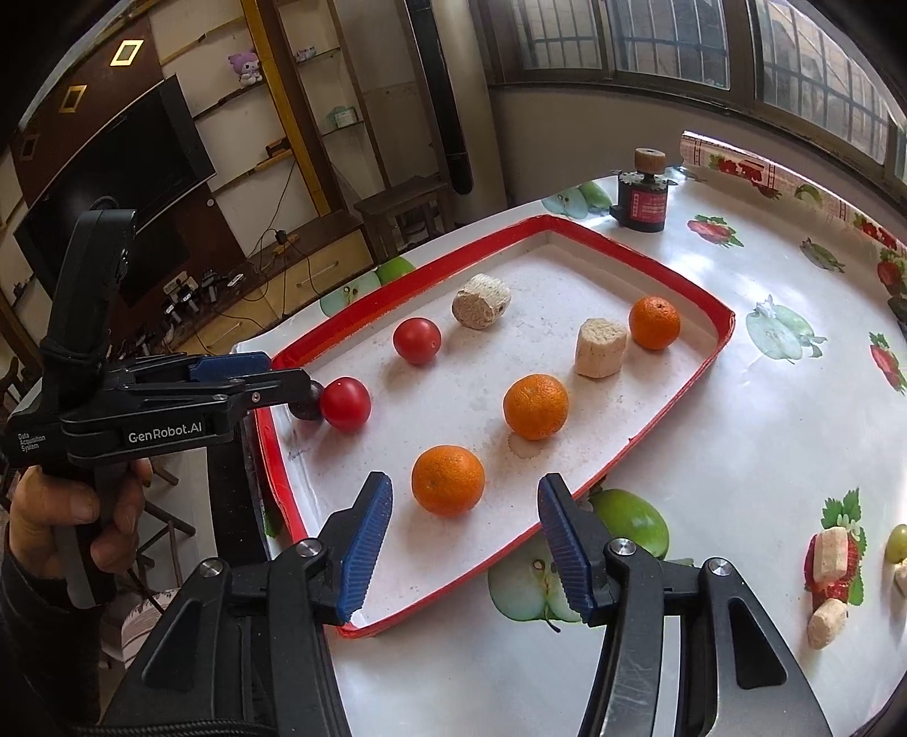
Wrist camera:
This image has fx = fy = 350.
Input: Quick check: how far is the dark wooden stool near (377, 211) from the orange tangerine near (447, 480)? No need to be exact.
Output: 56 in
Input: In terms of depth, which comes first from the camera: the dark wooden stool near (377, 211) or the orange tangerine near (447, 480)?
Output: the orange tangerine
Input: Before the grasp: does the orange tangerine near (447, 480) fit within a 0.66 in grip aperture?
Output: no
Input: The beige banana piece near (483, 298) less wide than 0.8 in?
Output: no
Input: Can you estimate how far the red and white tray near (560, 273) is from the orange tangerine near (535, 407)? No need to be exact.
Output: 6 in
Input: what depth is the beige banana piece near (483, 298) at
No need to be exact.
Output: 9 in
